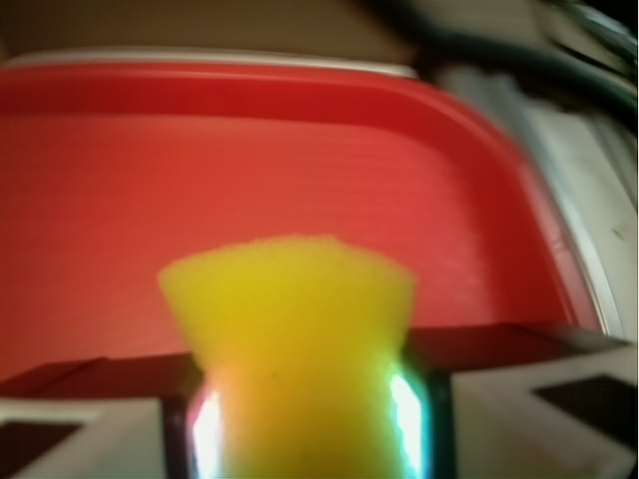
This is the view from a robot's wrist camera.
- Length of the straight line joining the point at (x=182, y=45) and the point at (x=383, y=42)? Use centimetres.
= 10.1
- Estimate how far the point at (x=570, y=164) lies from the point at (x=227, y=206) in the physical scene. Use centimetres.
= 17.9
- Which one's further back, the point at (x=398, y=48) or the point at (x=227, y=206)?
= point at (x=398, y=48)
